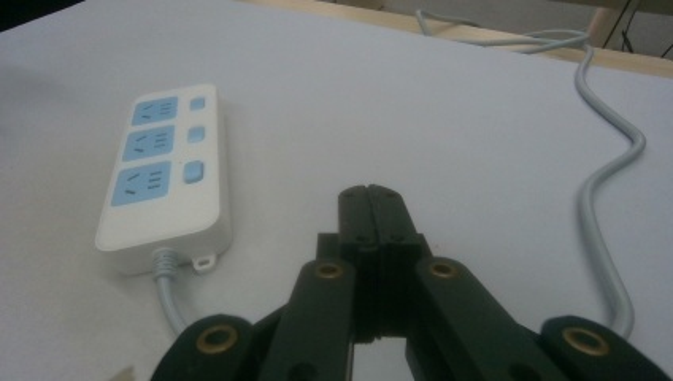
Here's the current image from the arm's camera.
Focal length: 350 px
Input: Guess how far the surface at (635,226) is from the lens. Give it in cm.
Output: 22.0
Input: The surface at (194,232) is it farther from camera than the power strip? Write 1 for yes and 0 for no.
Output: 0
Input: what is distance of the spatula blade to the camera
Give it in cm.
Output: Not visible
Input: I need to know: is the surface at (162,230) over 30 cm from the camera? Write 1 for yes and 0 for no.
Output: 0
